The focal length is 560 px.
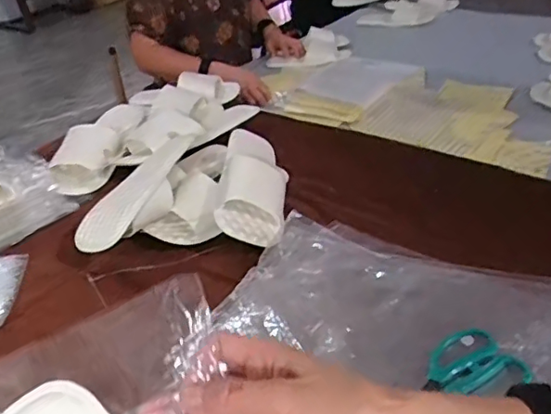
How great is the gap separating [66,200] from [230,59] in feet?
3.098

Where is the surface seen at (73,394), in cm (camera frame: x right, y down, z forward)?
(-12.2, 11.3, 33.7)

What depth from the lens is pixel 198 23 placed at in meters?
1.598

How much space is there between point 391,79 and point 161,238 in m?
0.885

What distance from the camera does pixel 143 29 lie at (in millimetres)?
1526

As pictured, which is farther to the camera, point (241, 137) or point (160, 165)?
point (241, 137)

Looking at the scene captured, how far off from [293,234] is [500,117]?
72.6 centimetres

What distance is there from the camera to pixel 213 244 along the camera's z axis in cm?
75.8

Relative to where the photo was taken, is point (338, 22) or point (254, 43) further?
point (338, 22)

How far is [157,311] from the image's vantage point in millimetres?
326

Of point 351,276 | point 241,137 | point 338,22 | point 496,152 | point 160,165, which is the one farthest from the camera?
point 338,22

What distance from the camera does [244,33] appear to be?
69.33 inches

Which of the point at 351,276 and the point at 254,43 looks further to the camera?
the point at 254,43

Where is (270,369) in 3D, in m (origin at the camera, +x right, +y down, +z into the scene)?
(-0.003, 0.092, 0.314)

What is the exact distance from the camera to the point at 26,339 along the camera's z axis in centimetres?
65.1

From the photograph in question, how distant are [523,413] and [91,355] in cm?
24.5

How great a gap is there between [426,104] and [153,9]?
756 mm

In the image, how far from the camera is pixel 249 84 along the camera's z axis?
1.421 meters

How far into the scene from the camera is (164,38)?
1530 mm

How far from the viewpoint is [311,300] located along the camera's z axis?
60.8 centimetres

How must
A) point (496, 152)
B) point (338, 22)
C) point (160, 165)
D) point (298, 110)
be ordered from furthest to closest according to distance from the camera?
1. point (338, 22)
2. point (298, 110)
3. point (496, 152)
4. point (160, 165)

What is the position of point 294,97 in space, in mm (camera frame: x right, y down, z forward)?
(48, -280, 1417)
